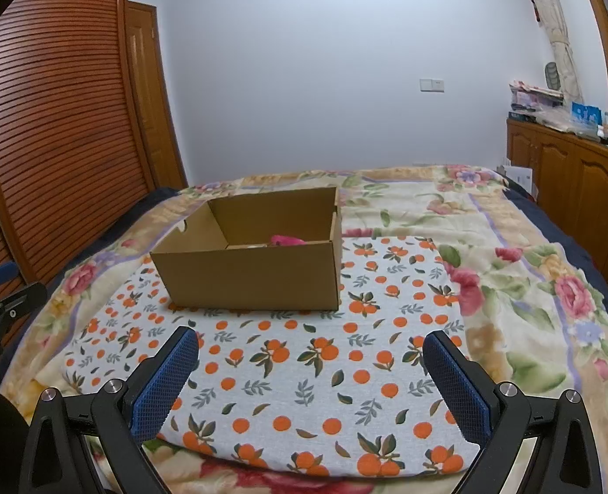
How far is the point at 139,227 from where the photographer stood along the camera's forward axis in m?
0.80

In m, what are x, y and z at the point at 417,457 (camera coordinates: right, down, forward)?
(0.115, 0.216, 0.196)

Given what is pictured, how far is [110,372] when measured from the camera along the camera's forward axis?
329mm

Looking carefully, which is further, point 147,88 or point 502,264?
point 147,88

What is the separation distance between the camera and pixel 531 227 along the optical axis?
0.57 metres

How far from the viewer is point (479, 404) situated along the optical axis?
59 mm

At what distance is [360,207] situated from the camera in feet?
2.69

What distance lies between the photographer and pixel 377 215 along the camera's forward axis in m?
0.75

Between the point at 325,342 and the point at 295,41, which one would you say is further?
the point at 295,41

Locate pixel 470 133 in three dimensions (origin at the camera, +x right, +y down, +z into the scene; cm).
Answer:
(118.3, -82.4, 153.8)

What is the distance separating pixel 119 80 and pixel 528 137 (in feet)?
7.41

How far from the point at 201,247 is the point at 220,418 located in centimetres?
37.1

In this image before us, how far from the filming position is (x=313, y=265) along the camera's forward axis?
372 millimetres

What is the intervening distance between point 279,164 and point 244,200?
147.0cm

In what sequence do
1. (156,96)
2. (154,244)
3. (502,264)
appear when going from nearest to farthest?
1. (502,264)
2. (154,244)
3. (156,96)

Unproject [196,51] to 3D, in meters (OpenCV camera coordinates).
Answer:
(-0.850, -1.531, 1.574)

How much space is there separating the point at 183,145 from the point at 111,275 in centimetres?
179.8

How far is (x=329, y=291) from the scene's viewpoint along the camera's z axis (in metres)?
0.39

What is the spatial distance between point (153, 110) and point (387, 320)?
7.002 feet

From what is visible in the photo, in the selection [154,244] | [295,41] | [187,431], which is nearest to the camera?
[187,431]

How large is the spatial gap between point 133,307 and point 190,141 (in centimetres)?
190.2

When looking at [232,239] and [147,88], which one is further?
[147,88]

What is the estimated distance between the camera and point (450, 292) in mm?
404
